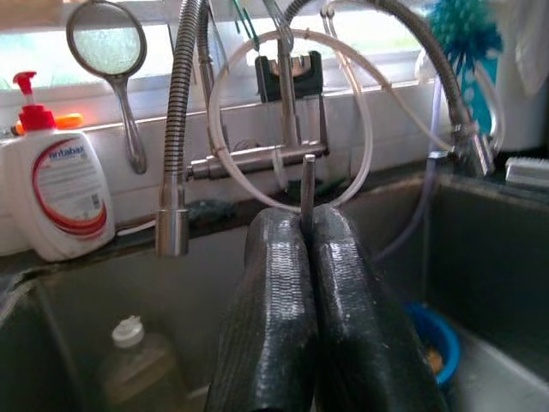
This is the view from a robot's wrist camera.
From the lens, the thin metal rod at (307, 184) is about 3.8 inches away.
From the lens, the spot at pixel (106, 281) is about 14.1 inches away.
Seen from the camera, the spot at pixel (99, 390) lies at a depth of 14.0 inches.
Along the camera's viewing axis, the spot at pixel (510, 189) is 15.5 inches out.
Straight-line distance, the thin metal rod at (307, 184) to the spot at pixel (461, 33): 12.8 inches.
Relative to the camera, the spot at pixel (355, 125) sits at a depth of 19.4 inches.
The estimated depth of the spot at pixel (98, 49) from the camera is 14.9 inches.
The estimated depth of the spot at pixel (282, 280) from the camera is 2.5 inches.
